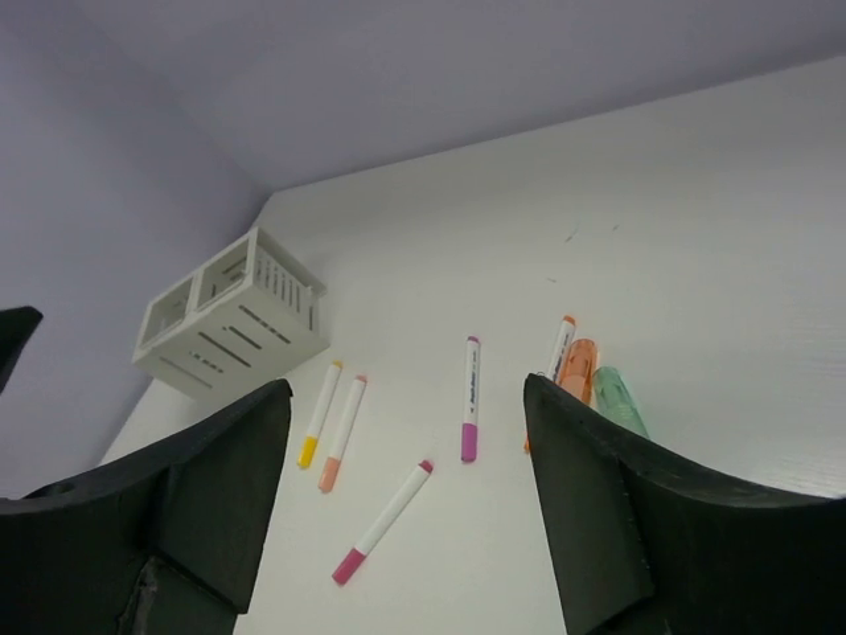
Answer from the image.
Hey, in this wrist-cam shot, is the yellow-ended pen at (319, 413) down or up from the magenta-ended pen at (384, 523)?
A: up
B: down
A
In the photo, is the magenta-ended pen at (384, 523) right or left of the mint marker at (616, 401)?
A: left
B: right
A
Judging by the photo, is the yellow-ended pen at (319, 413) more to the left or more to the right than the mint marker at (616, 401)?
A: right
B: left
B
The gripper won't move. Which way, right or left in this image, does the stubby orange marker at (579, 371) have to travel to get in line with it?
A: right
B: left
B
